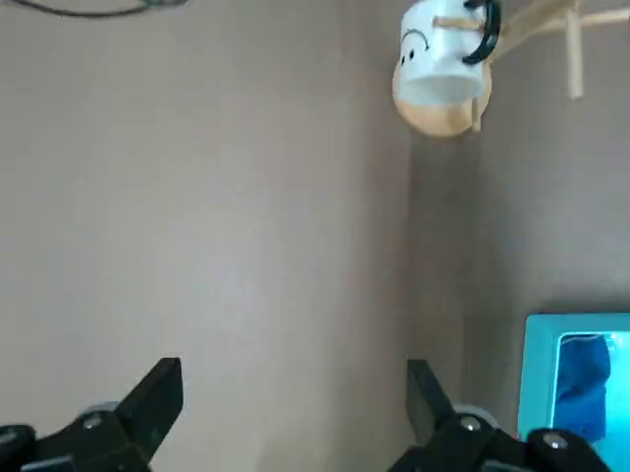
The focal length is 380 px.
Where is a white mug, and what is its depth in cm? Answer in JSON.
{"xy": [440, 64], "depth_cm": 37.9}
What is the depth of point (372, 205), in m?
0.61
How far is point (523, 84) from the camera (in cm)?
58.7
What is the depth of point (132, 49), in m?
0.57
